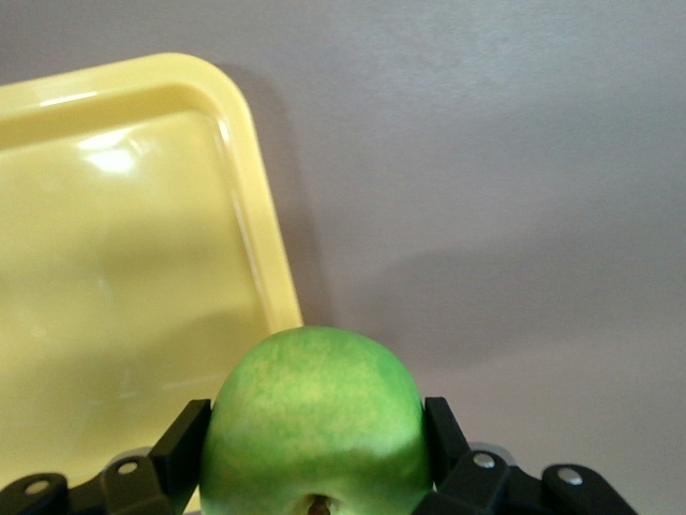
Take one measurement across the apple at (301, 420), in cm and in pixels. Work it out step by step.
Real size ~ 6.6 cm
Endpoints: (210, 420), (423, 420)
Size in pixels = 423 - 210 = 213 px
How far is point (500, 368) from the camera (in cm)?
28.3
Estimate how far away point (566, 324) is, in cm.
27.7
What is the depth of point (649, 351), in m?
0.285
